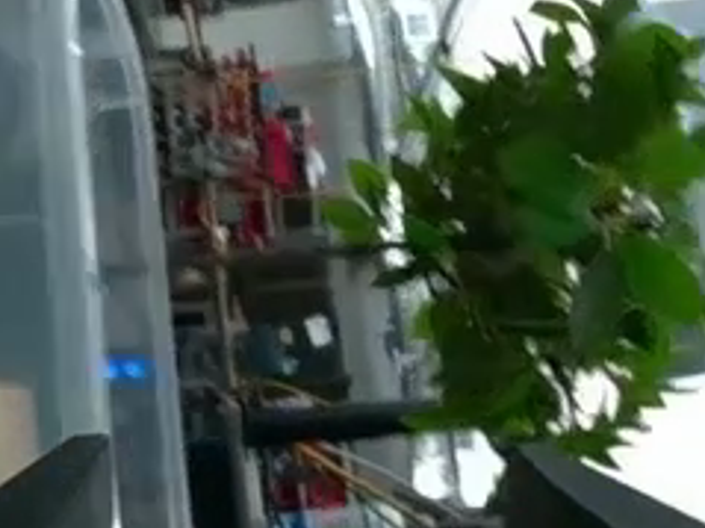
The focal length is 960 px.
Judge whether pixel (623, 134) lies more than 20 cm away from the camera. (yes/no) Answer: Yes.
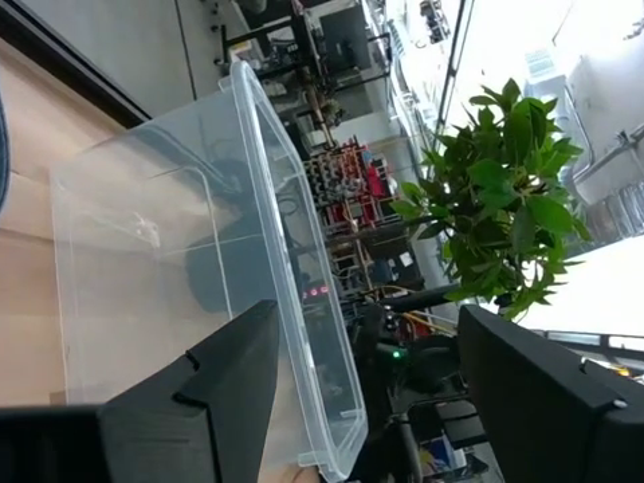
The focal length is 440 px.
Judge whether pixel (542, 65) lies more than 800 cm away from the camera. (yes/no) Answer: No.
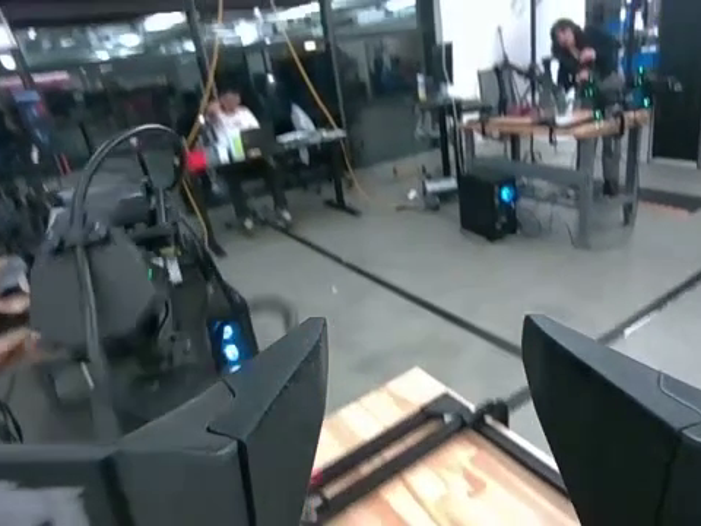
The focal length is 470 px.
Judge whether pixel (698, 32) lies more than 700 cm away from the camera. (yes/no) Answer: No.
